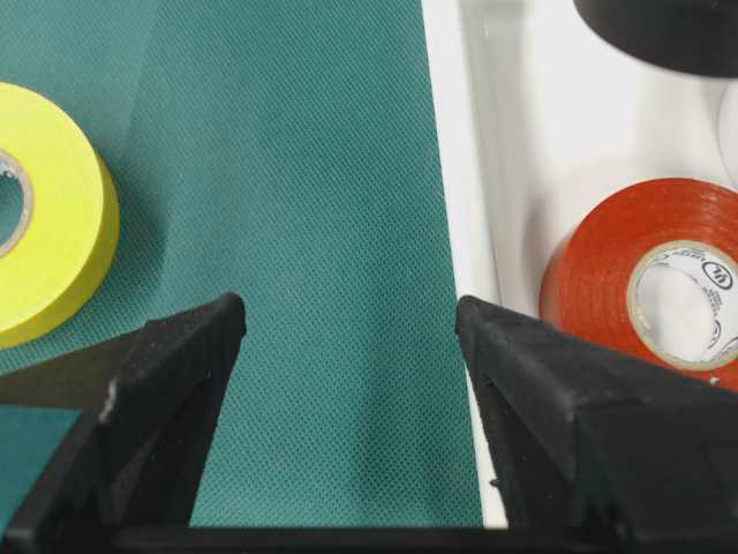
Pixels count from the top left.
<question>Which of point (x=702, y=384) and point (x=288, y=324) is the camera farther from?</question>
<answer>Point (x=288, y=324).</answer>
<question>Compute the norm of the vector from point (x=622, y=92) to point (x=702, y=384).</question>
<answer>~17.2cm.</answer>
<question>Which is closest to the camera between point (x=626, y=347) and point (x=534, y=36)?</question>
<answer>Point (x=626, y=347).</answer>
<question>Looking at this photo, what's the depth of point (x=622, y=92)?</question>
<answer>~24.6cm.</answer>
<question>distance from camera to point (x=206, y=254)?</question>
<answer>~22.5cm.</answer>
<question>From this vantage point, how far off is point (x=648, y=231)?</question>
<answer>~21.1cm.</answer>
<question>how far away is point (x=648, y=231) from point (x=626, y=347)</question>
<answer>~3.4cm.</answer>
